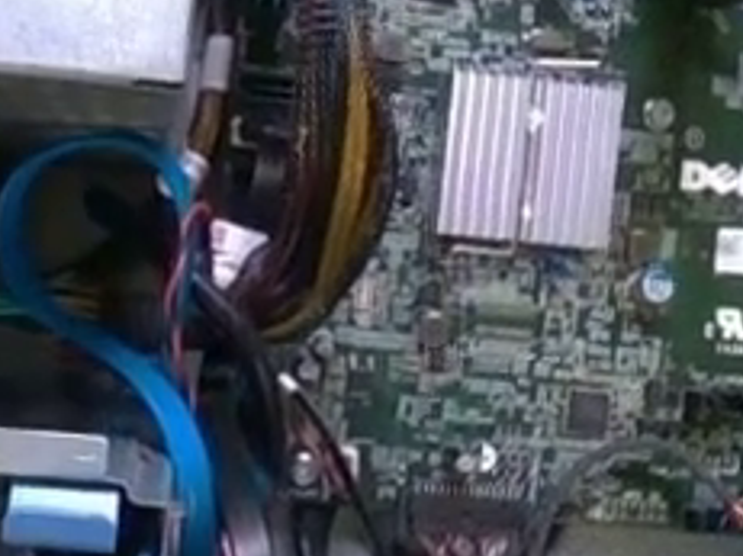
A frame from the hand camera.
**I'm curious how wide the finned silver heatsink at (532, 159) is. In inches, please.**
My estimate is 1.7in.

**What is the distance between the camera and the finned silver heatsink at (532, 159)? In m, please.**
Looks like 0.315m.

